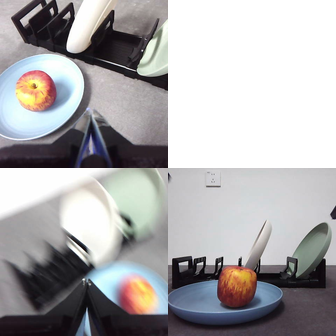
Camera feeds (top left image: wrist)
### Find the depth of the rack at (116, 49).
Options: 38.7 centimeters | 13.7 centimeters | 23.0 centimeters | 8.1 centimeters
38.7 centimeters

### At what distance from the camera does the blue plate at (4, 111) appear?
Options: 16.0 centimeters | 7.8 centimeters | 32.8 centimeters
32.8 centimeters

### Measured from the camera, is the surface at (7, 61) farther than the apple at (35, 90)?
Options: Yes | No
Yes

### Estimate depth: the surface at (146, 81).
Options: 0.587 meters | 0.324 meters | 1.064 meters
0.324 meters

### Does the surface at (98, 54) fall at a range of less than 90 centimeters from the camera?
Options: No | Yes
Yes

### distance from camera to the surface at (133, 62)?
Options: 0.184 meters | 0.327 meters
0.327 meters

